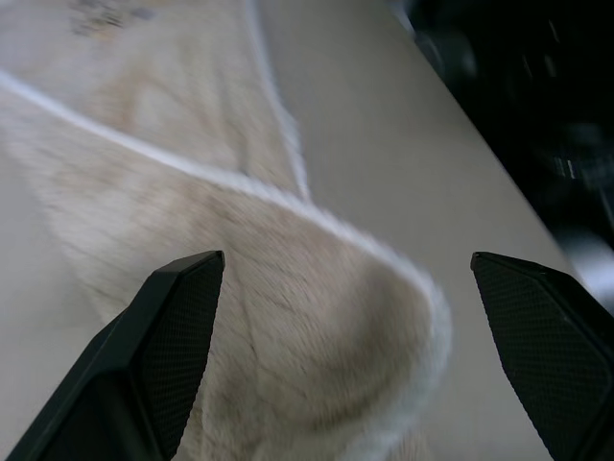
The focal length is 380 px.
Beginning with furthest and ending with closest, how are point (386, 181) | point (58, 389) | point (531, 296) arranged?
point (386, 181) → point (531, 296) → point (58, 389)

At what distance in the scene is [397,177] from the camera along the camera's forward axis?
0.624 feet

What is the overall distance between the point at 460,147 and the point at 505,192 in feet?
0.11

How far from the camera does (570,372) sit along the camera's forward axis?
0.215ft

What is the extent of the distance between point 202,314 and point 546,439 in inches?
2.93

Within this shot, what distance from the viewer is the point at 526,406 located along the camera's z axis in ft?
0.26

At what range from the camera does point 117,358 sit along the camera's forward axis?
5.7cm

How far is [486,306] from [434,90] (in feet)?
0.54

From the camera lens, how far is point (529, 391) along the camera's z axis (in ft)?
0.26

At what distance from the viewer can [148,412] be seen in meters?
0.06

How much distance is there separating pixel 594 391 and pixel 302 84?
18.4 cm

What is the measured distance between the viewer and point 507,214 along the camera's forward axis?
0.19m

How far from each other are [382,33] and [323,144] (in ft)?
0.32

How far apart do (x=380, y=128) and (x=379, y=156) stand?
18mm

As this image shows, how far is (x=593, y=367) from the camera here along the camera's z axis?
0.198 ft

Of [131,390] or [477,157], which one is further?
[477,157]

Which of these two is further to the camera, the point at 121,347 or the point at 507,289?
the point at 507,289

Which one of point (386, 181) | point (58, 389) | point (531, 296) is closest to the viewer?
point (58, 389)

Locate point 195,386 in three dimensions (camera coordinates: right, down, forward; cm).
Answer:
(-2.4, 3.3, 8.0)

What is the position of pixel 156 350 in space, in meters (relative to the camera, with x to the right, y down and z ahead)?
(-0.025, 0.020, 0.063)

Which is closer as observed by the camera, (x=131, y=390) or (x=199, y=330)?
(x=131, y=390)

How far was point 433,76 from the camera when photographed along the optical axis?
22.9 cm

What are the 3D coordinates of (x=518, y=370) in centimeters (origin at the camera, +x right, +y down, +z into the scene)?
(4.6, 3.0, 8.2)
